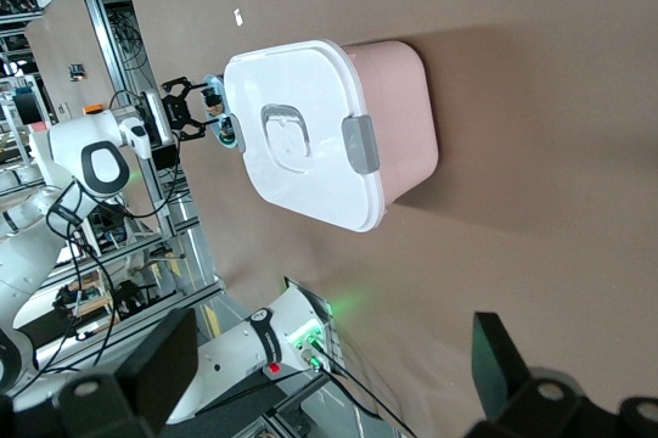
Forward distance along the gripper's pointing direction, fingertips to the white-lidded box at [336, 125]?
The approach-axis offset between the TCP and the white-lidded box at [336, 125] is 39.3 cm.
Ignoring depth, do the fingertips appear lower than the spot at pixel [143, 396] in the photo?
No.
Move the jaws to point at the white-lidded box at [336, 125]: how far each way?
You point straight at the white-lidded box at [336, 125] after moving 2.5 cm to the left and 4.5 cm up.
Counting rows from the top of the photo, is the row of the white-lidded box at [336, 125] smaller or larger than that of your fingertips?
The row number is smaller for the white-lidded box at [336, 125].
